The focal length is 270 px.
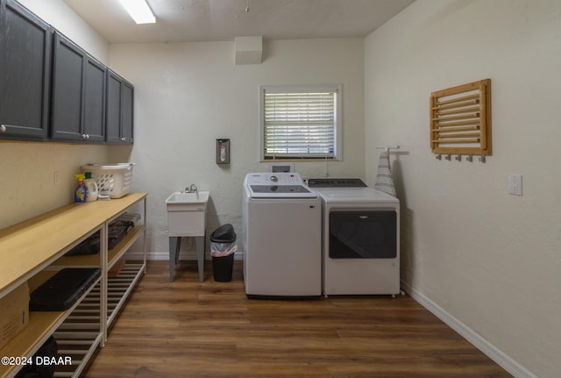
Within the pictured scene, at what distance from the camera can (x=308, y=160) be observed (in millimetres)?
3377

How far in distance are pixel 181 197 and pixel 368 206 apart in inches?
83.4

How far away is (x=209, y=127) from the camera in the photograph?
3.30 metres

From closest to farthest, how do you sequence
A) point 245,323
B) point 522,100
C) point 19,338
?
point 19,338
point 522,100
point 245,323

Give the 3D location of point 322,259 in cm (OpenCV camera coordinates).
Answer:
(38, 65, 249)

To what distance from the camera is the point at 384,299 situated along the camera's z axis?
2461mm

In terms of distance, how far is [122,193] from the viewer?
8.98 feet

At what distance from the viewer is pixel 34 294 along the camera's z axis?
148 centimetres

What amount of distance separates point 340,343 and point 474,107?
1866 millimetres

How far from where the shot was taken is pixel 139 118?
128 inches

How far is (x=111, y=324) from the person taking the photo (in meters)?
2.04

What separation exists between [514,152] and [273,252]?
72.0 inches

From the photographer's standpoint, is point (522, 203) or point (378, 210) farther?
point (378, 210)

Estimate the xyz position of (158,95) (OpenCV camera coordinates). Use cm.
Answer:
(-147, -113, 325)

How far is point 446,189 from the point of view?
211 cm

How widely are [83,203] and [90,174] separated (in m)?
0.32

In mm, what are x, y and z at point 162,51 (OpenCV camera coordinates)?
(-1411, -1647, 3232)

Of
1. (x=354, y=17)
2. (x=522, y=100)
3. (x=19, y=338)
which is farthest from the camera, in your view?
(x=354, y=17)

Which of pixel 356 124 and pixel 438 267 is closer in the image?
pixel 438 267

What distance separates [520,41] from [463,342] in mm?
1959

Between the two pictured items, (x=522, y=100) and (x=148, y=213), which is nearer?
(x=522, y=100)

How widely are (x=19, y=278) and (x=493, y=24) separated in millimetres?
2808

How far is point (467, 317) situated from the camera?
194 cm
